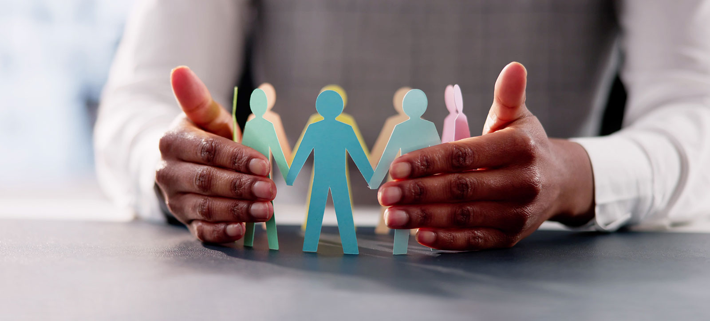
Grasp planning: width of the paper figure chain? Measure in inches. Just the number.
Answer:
5.5
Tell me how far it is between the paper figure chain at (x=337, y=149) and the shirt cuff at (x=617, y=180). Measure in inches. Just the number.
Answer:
10.0
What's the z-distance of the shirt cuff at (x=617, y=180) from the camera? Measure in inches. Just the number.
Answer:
17.2
